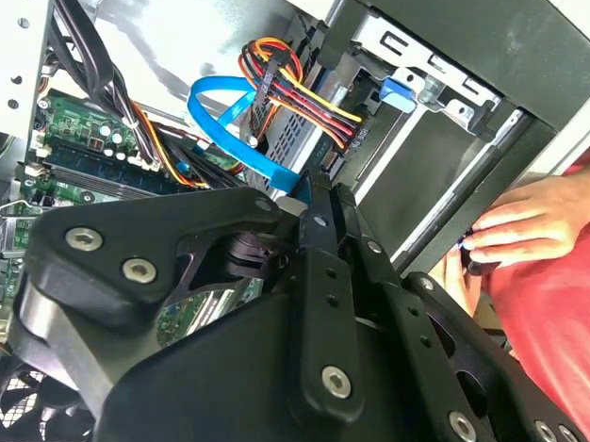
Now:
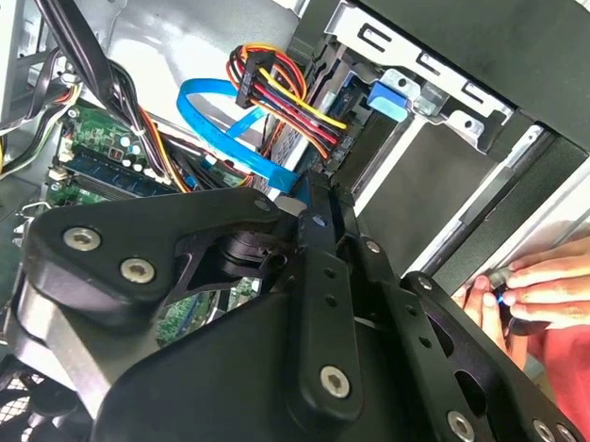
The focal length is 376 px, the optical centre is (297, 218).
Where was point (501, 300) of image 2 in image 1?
[462, 245]
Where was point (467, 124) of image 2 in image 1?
[461, 111]
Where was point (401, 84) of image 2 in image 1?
[408, 79]
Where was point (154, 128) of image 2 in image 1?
[145, 119]
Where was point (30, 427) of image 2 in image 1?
[43, 421]
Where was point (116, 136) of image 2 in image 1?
[93, 125]
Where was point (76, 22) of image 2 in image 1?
[83, 24]
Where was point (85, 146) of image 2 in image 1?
[59, 137]
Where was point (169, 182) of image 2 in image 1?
[157, 169]
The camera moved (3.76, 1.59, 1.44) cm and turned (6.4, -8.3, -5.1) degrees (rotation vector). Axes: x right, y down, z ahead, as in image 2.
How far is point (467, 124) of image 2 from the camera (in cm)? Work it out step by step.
Same point in image 1: (461, 111)
Lens distortion: small
Without the rotation = (461, 111) rotated by (-6.4, 8.3, 5.1) degrees = (533, 167)
Disparity in x = 533 − 467 = 66 px
Pixels from centre = 533 − 297 = 236 px
Depth = (focal length × move right − pixels from centre × move ahead) / disparity = (376 × 3.76 − 236 × 1.44) / 66 = (1413.76 − 339.84) / 66 = 1073.92 / 66 = 16.3 cm
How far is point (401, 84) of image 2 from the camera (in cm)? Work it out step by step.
Same point in image 1: (408, 79)
Lens distortion: small
Without the rotation = (408, 79) rotated by (-6.4, 8.3, 5.1) degrees = (476, 132)
Disparity in x = 476 − 401 = 75 px
Pixels from centre = 476 − 297 = 179 px
Depth = (focal length × move right − pixels from centre × move ahead) / disparity = (376 × 3.76 − 179 × 1.44) / 75 = (1413.76 − 257.76) / 75 = 1156 / 75 = 15.4 cm
